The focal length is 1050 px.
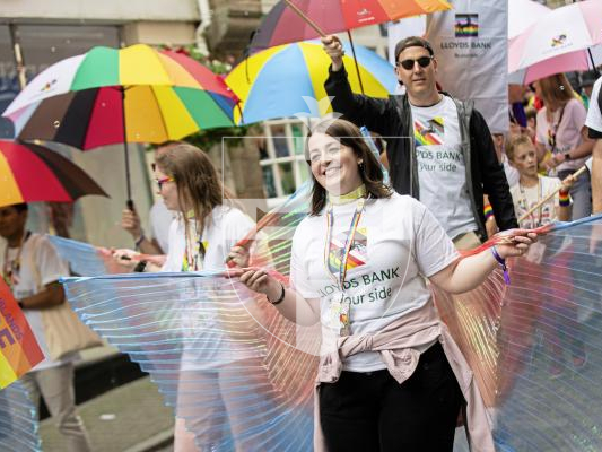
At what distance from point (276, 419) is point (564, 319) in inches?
47.2

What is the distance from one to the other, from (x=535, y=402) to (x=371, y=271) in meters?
1.00

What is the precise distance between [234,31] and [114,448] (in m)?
6.74

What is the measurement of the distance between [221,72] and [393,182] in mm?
7276

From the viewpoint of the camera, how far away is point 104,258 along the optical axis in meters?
5.93

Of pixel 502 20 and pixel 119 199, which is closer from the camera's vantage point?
pixel 502 20

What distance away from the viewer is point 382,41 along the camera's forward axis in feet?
45.1

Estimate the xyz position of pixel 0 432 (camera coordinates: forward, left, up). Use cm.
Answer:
(432, 123, -84)

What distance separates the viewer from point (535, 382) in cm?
410

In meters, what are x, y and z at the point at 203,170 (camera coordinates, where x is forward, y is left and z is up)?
(4.91, 0.45, 0.26)

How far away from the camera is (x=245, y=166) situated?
500cm

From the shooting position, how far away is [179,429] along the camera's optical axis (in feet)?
15.1

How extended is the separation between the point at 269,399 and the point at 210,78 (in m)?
3.39

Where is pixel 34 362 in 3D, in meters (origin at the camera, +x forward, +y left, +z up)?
(4.25, 1.07, -0.55)

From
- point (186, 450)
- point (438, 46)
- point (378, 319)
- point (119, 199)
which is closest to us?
point (378, 319)

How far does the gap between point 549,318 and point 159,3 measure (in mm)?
9456

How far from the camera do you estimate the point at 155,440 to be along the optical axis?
7559mm

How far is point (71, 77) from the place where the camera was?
6.56 meters

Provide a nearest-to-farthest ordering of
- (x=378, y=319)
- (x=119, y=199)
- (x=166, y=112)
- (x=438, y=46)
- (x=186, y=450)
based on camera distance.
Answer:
(x=378, y=319) → (x=186, y=450) → (x=438, y=46) → (x=166, y=112) → (x=119, y=199)

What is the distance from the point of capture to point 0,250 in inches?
312

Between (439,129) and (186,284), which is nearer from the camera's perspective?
(186,284)

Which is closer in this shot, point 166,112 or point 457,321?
point 457,321

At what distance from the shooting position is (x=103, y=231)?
465 inches
